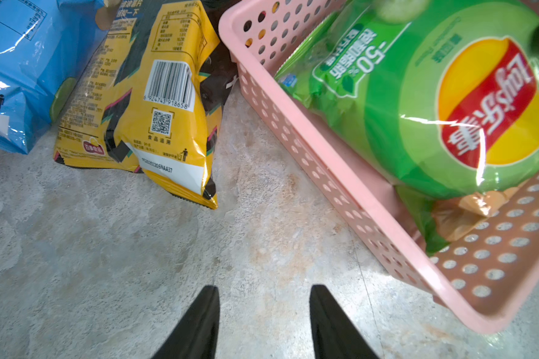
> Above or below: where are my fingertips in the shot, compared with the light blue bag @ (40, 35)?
below
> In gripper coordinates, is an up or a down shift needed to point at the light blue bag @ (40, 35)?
up
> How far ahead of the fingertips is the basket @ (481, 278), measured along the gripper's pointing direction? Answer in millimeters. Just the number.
36
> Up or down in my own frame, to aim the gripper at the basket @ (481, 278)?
down
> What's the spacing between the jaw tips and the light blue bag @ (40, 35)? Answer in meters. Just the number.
0.25
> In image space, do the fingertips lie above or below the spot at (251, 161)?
below
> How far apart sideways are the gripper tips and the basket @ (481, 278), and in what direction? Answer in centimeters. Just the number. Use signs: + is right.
15
